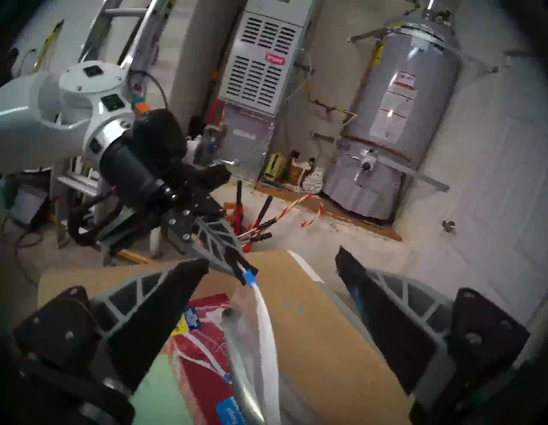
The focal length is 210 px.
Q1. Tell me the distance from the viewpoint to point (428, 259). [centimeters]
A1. 118

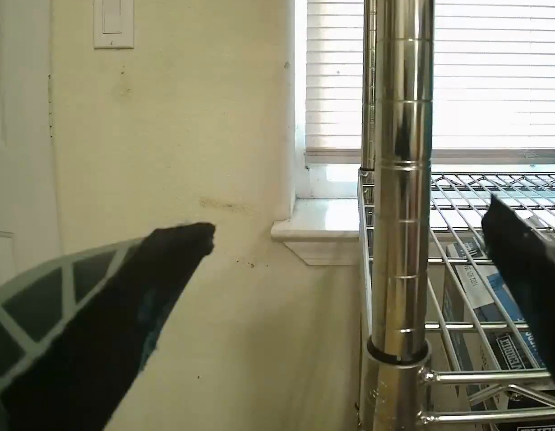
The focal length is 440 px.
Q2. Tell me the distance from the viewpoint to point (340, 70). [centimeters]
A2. 71

